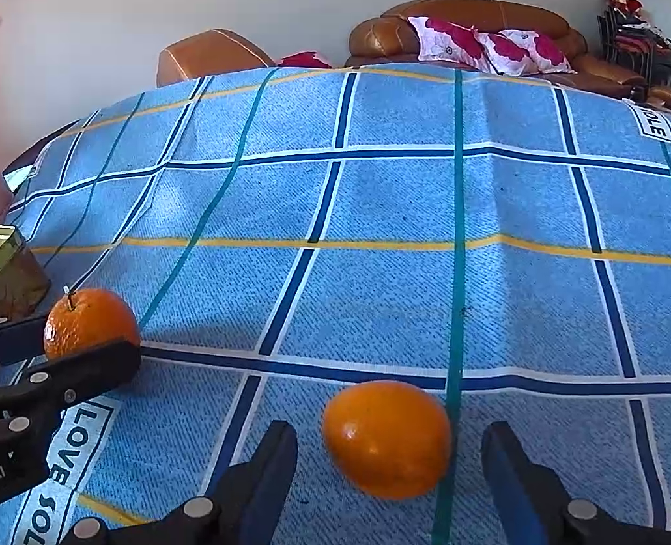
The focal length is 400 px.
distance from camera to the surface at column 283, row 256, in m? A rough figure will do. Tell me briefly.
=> Estimated at 0.21 m.
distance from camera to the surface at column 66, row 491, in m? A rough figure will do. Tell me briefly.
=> Estimated at 0.12 m.
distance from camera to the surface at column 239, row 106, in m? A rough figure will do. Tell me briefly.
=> Estimated at 0.30 m.
